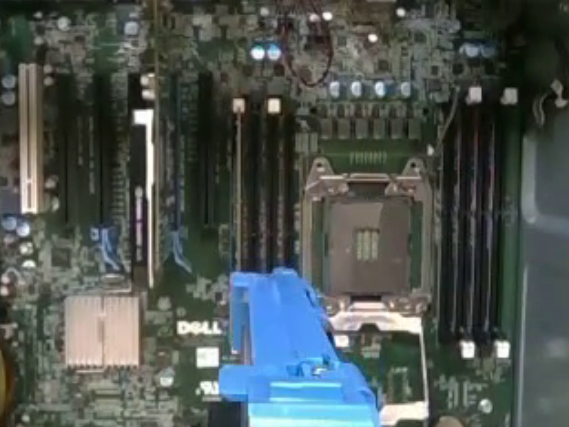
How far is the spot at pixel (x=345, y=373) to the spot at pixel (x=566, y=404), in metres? 0.292m.
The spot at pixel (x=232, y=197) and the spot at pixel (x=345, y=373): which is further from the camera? The spot at pixel (x=232, y=197).
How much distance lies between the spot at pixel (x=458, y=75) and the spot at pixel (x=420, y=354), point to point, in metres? 0.169m.
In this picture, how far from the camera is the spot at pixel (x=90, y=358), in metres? 0.423m.
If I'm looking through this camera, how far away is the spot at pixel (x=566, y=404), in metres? 0.393m.
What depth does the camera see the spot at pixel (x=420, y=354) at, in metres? 0.445m.
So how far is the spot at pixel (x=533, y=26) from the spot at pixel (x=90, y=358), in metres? 0.322m.
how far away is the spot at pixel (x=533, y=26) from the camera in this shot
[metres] 0.423m.
